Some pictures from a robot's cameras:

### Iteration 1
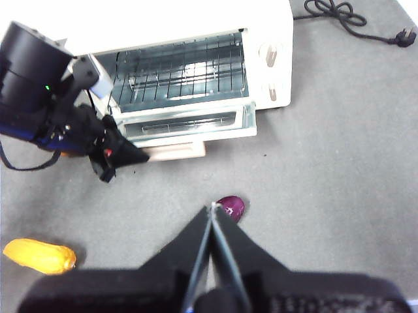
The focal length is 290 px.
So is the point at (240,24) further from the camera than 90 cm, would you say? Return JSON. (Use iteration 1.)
{"estimate": false}
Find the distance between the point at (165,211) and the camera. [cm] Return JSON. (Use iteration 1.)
{"estimate_cm": 50.1}

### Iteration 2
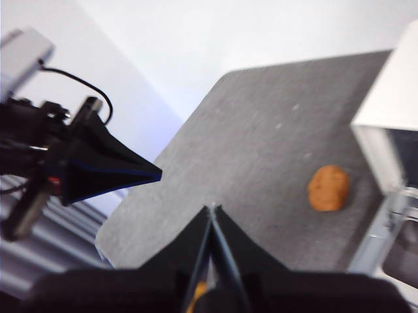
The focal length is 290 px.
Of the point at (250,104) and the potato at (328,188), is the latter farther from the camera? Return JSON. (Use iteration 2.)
{"estimate": false}

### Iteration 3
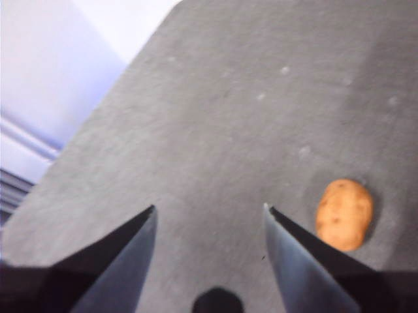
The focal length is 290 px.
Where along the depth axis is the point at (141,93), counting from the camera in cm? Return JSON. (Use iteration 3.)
{"estimate_cm": 70.6}
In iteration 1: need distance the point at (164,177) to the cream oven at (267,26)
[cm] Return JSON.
{"estimate_cm": 30.5}

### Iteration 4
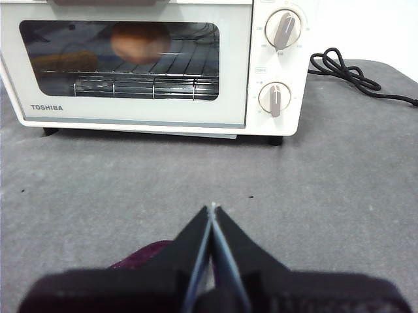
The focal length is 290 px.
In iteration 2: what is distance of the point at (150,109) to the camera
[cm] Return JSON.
{"estimate_cm": 153.7}
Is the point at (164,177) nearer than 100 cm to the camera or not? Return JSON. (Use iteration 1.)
{"estimate": true}
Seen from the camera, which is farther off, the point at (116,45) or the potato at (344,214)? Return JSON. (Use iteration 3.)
{"estimate": "point at (116,45)"}
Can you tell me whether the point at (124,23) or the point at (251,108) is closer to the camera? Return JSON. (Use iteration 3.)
{"estimate": "point at (251,108)"}
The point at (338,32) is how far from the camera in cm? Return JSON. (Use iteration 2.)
{"estimate_cm": 76.3}
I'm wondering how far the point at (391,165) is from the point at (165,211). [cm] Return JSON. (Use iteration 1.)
{"estimate_cm": 37.9}
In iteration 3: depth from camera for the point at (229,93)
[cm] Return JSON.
{"estimate_cm": 58.8}
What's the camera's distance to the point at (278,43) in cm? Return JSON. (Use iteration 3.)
{"estimate_cm": 59.9}
